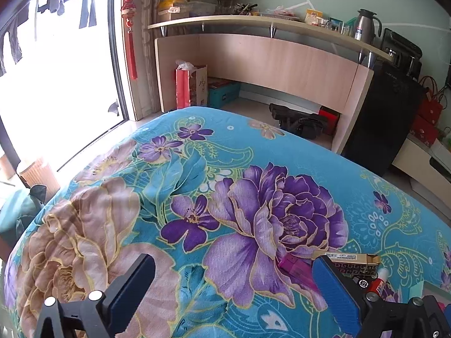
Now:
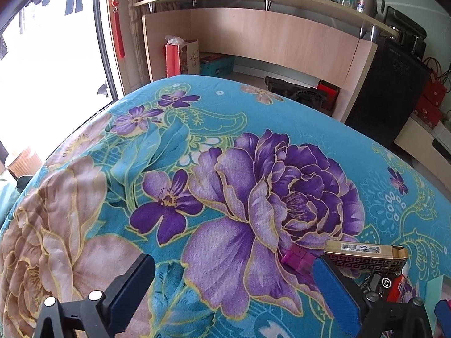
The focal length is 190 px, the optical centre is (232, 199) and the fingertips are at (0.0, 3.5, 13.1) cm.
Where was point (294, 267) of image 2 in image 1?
[287, 271]
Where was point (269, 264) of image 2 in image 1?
[269, 268]
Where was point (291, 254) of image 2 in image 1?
[285, 260]
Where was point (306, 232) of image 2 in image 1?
[298, 245]
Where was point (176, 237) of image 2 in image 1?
[199, 247]
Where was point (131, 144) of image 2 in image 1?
[157, 170]
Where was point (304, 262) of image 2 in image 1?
[295, 266]
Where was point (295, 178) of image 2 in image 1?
[290, 203]
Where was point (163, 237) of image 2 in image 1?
[188, 246]
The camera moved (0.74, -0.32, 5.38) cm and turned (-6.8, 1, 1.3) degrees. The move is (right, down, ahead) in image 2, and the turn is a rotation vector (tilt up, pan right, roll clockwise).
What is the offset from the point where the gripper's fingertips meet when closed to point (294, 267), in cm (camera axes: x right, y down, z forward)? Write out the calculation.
In image 1: (287, 271)
Lens distortion: small
Without the rotation = (287, 271) rotated by (6.8, -1, -1.3) degrees = (283, 245)
Disparity in y = 245 − 267 = -22 px
Pixels from centre = 245 − 199 = 46 px
Depth = (focal length × move down − pixels from centre × move ahead) / disparity = (190 × (-0.32) − 46 × 5.38) / (-22) = (-60.8 − 247.48) / (-22) = -308.28 / (-22) = 14.0 cm
Right of the camera ≈ 4.9 cm
Down from the camera ≈ 5.5 cm
Offset = (right, down, depth) − fingertips = (4.9, 5.5, 14.0) − (0.0, 3.5, 13.1) = (4.9, 2.0, 0.9) cm
Between the fingers? no
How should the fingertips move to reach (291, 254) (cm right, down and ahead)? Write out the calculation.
In image 1: (285, 260)
Lens distortion: small
Without the rotation = (285, 260) rotated by (6.8, -1, -1.3) degrees = (281, 235)
Disparity in y = 235 − 254 = -19 px
Pixels from centre = 235 − 199 = 36 px
Depth = (focal length × move down − pixels from centre × move ahead) / disparity = (190 × (-0.32) − 36 × 5.38) / (-19) = (-60.8 − 193.68) / (-19) = -254.48 / (-19) = 13.4 cm
Right of the camera ≈ 4.5 cm
Down from the camera ≈ 4.1 cm
Offset = (right, down, depth) − fingertips = (4.5, 4.1, 13.4) − (0.0, 3.5, 13.1) = (4.5, 0.6, 0.3) cm
Between the fingers? maybe
